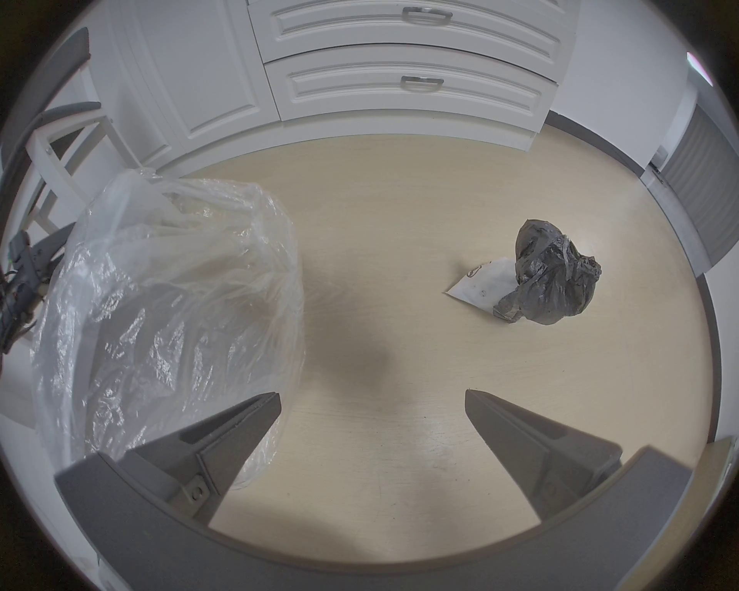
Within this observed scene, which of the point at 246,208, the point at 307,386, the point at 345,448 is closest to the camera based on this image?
the point at 345,448

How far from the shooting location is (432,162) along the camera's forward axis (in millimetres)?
429

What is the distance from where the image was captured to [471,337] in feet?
0.851

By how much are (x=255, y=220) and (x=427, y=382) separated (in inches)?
16.48

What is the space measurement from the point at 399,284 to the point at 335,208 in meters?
0.206

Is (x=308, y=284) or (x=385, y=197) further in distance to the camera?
(x=385, y=197)

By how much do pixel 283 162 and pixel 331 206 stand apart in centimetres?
28.0

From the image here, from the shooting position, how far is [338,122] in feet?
1.541

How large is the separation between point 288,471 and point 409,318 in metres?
0.270

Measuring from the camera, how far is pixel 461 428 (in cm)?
21.2

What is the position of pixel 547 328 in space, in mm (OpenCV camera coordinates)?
(285, 52, 253)

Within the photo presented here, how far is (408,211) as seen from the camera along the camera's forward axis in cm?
35.9

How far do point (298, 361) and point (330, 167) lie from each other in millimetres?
445

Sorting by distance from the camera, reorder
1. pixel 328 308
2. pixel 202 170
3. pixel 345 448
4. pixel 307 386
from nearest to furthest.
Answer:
pixel 345 448 → pixel 307 386 → pixel 328 308 → pixel 202 170

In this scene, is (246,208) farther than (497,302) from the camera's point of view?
Yes

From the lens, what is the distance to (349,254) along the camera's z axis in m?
0.326

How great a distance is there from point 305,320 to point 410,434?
0.210 meters

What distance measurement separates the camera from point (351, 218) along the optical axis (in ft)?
1.178

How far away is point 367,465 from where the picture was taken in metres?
0.201

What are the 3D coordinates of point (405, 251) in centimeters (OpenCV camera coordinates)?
(5.9, -7.2, 32.1)

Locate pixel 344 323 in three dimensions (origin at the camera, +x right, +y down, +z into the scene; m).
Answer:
(-0.035, 0.038, 0.280)

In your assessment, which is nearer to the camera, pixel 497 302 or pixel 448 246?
pixel 497 302

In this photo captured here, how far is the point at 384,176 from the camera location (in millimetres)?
410
